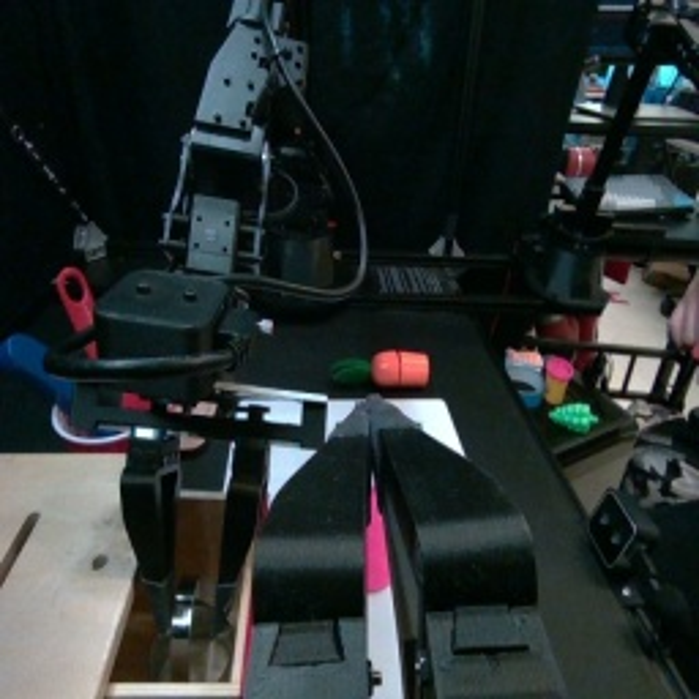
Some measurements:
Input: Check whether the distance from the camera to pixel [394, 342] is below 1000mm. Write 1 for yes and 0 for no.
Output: 1
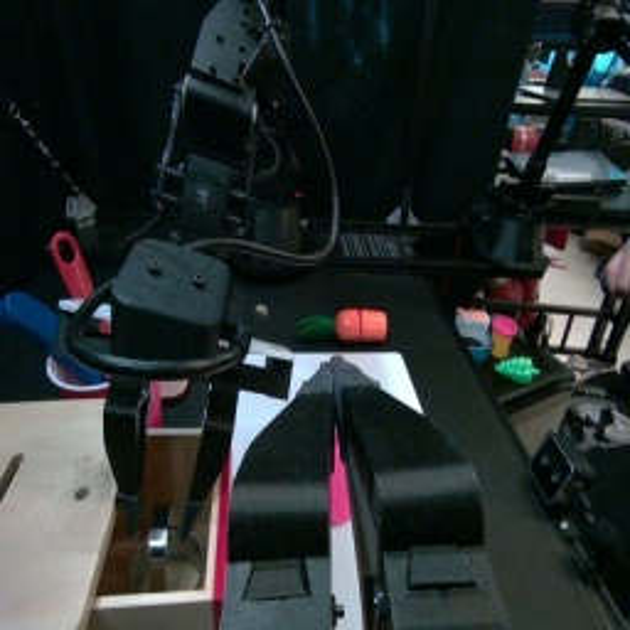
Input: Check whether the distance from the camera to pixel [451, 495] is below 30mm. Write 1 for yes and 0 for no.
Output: 0
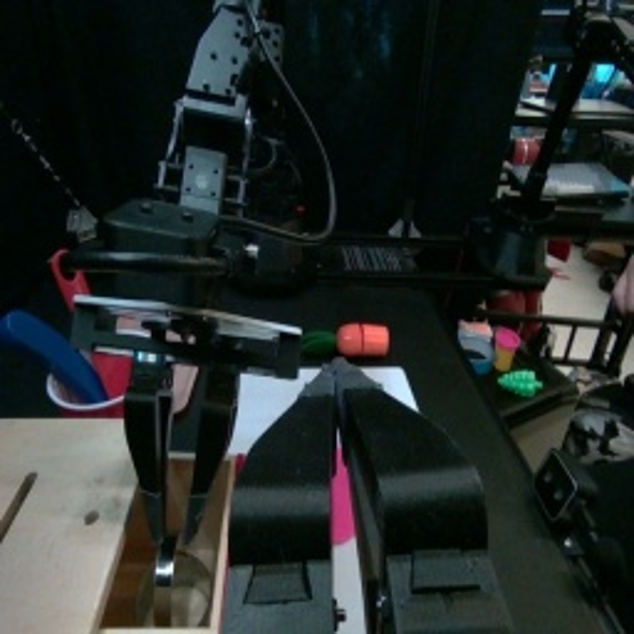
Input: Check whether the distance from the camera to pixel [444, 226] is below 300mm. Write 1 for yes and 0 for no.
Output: 0
